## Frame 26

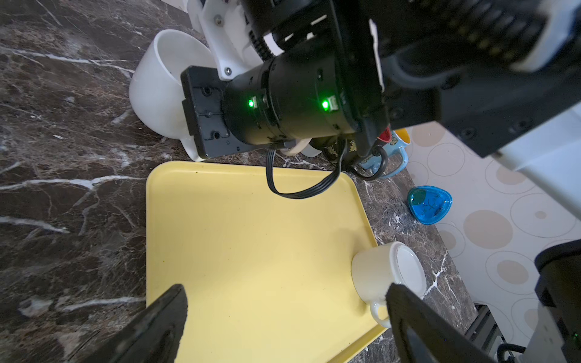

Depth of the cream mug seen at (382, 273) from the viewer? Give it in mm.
about 300 mm
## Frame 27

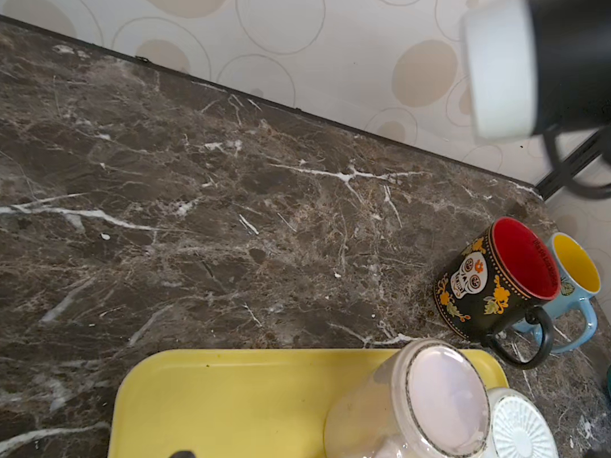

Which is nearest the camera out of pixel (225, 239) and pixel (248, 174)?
pixel (225, 239)
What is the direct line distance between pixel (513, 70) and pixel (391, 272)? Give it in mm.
about 304 mm
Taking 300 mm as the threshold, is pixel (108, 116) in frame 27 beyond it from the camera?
yes
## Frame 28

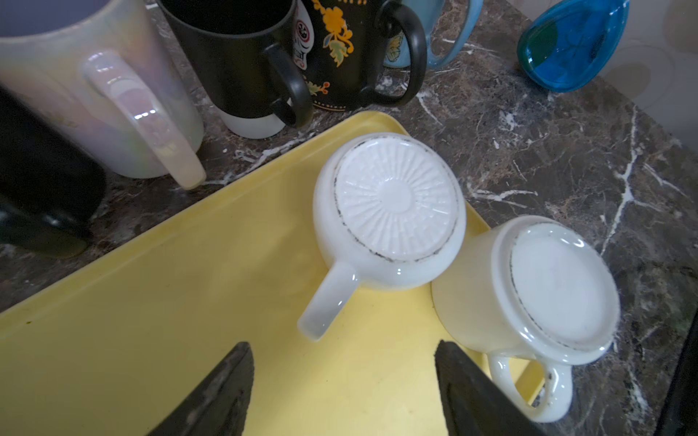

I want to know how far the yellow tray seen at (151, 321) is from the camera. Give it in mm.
about 173 mm
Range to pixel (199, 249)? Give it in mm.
about 195 mm
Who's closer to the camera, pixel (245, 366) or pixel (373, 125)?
pixel (245, 366)
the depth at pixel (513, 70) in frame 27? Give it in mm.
about 174 mm
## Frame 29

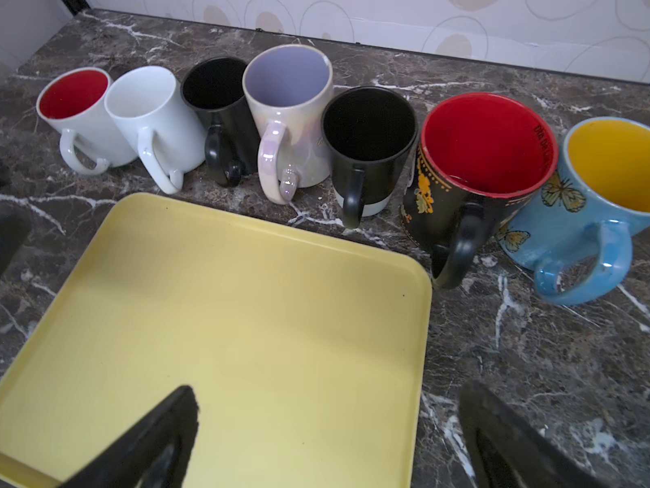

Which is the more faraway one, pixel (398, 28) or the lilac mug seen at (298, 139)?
pixel (398, 28)
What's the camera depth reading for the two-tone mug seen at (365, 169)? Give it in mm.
about 234 mm
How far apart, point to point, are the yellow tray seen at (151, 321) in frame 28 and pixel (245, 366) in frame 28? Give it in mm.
about 136 mm
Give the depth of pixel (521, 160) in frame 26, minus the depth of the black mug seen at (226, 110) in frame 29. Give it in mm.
-182 mm
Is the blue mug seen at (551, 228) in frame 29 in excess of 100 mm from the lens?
yes
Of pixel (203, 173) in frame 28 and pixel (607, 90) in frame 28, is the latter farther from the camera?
yes
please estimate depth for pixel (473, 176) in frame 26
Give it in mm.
about 618 mm
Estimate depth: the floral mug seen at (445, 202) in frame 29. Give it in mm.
about 222 mm
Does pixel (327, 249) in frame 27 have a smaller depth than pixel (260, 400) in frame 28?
no
